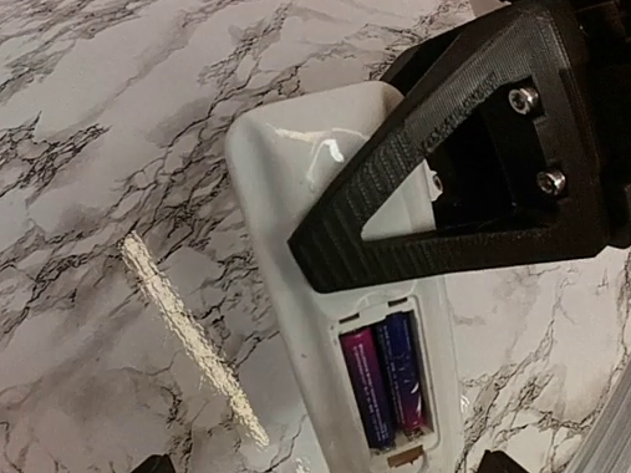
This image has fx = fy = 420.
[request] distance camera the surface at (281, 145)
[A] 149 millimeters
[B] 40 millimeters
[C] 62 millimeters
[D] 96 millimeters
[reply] [D]
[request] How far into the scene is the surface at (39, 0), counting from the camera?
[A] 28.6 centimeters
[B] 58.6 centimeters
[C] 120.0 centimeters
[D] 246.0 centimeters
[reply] [A]
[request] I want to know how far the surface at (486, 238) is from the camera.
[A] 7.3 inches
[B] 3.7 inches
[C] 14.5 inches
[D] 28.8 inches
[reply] [B]
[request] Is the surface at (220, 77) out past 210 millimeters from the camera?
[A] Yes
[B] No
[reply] [A]
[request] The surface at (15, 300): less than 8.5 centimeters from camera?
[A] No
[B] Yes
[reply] [A]
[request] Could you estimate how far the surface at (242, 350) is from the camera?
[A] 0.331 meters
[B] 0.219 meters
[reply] [B]
